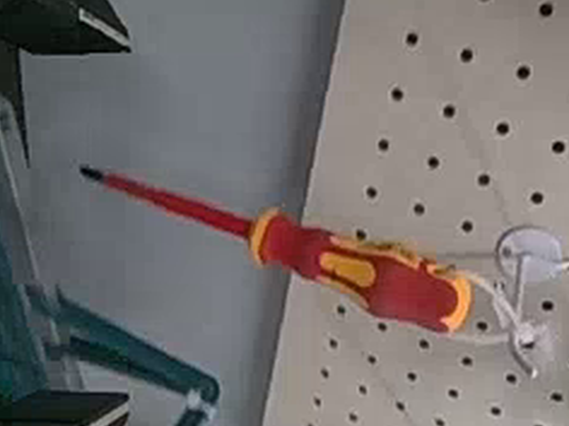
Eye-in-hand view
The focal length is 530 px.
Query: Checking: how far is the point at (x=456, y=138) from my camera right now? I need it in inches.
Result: 10.5
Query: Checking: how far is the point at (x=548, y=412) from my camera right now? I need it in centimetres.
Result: 29.7
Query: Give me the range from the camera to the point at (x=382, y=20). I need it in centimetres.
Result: 26.4
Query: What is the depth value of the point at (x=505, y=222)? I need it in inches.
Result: 10.6
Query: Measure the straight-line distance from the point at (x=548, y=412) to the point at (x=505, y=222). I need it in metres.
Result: 0.130
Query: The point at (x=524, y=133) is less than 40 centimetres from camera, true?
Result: yep
